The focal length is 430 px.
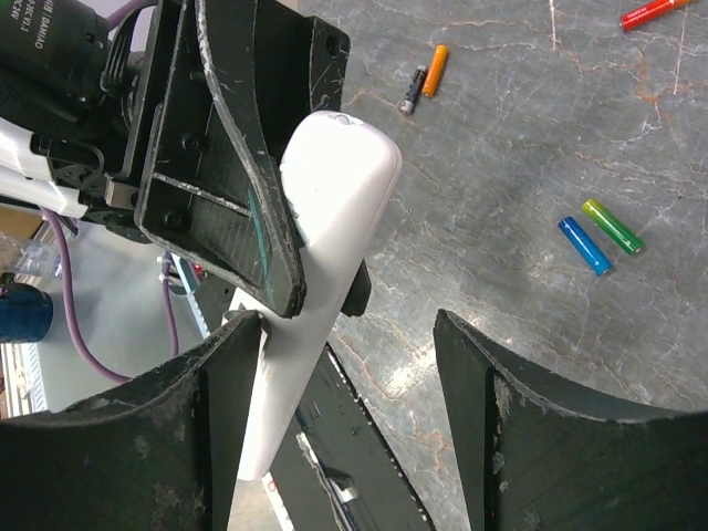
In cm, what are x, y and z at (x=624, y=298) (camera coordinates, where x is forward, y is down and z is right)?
(26.6, 2.0, 16.9)

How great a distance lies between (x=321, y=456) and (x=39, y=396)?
0.551 m

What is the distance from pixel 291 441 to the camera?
1.258ft

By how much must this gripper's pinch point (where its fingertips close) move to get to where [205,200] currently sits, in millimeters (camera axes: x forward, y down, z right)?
(11, -43, -52)

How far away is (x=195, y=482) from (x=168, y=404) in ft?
0.074

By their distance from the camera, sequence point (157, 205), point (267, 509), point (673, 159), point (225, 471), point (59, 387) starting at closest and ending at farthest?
point (225, 471) → point (157, 205) → point (673, 159) → point (267, 509) → point (59, 387)

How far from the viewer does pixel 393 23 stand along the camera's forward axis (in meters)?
0.411

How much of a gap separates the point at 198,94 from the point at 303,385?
11.3 cm

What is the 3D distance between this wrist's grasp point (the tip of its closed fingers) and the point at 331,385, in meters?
0.240

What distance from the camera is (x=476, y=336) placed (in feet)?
0.374

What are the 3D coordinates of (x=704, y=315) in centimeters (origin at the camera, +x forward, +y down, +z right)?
(24.3, 2.8, 20.0)

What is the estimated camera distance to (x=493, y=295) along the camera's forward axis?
311mm

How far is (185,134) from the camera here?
0.526 feet

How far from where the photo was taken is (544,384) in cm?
8.4

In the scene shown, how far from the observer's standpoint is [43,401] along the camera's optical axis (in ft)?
2.145

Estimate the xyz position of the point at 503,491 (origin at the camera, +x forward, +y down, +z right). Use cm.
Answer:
(8.5, 4.5, 3.0)

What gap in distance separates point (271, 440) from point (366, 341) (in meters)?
0.208

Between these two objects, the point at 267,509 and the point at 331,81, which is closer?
the point at 331,81

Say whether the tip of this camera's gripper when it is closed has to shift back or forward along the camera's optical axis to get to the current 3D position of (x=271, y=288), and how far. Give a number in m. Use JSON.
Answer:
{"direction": "back", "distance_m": 0.020}

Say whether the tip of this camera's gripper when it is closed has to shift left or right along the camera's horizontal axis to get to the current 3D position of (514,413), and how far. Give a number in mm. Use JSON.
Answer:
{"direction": "right", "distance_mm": 32}

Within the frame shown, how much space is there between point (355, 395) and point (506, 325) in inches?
5.36

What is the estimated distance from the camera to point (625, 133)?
28.2 centimetres

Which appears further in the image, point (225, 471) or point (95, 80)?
point (95, 80)

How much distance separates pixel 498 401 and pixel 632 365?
0.222 metres

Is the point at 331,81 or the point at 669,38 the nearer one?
the point at 331,81

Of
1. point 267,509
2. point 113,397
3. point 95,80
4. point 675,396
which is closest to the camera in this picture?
point 113,397

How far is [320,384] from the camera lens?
37.9cm
